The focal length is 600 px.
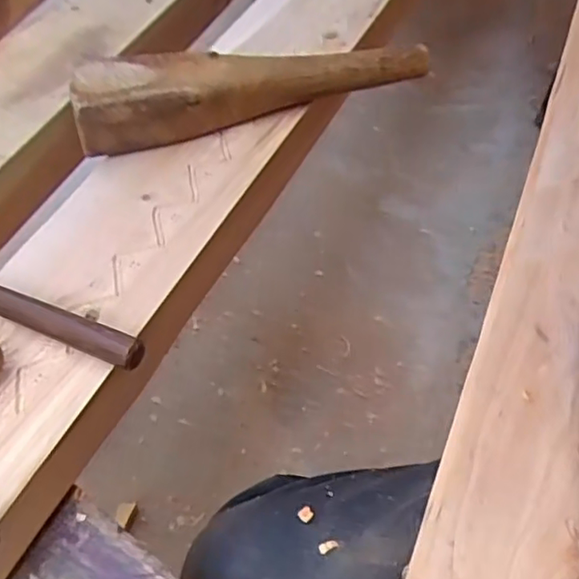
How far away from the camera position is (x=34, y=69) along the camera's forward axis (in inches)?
19.76

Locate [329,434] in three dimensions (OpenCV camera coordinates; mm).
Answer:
(63, 230, 957)

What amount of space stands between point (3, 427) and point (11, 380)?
2.8 centimetres

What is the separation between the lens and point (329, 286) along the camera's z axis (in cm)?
116.1

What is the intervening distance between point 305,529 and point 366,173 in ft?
3.54

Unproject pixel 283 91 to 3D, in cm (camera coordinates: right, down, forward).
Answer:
(-0.5, -14.9, 45.3)

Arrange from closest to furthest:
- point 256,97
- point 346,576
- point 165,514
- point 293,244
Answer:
point 346,576, point 256,97, point 165,514, point 293,244

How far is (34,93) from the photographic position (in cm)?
48.1

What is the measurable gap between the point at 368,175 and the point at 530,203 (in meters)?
0.90

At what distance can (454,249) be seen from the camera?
1.23 meters

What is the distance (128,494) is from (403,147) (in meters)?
0.92

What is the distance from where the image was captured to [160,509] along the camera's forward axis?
0.88 meters

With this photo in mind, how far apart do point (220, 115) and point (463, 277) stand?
0.85 m

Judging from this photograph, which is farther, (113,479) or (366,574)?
(113,479)

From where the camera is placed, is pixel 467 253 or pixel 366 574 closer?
pixel 366 574

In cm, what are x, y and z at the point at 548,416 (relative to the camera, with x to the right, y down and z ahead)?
(14.0, 6.9, 32.6)

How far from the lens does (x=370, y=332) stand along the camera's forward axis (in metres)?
1.09

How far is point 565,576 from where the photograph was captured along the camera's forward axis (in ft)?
0.91

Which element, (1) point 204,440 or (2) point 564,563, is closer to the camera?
(2) point 564,563

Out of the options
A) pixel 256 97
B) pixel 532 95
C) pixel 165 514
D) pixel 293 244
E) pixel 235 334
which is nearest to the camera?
pixel 256 97

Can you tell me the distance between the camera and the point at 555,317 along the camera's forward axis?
37.3 cm

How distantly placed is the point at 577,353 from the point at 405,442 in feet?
2.02

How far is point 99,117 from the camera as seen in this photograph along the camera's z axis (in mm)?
404
